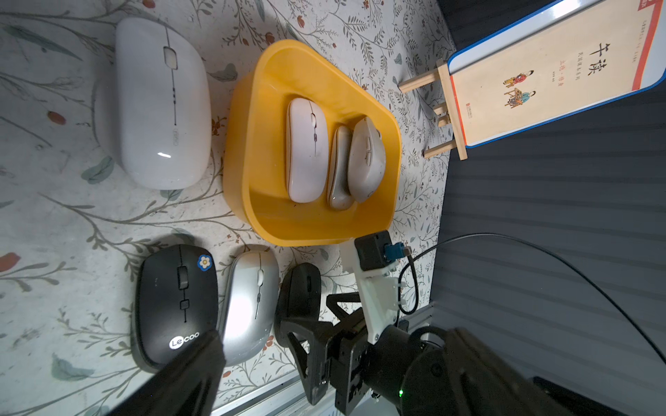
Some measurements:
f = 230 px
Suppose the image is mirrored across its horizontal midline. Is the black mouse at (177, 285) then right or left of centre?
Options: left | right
left
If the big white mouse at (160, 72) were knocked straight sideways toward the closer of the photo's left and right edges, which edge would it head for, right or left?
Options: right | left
left
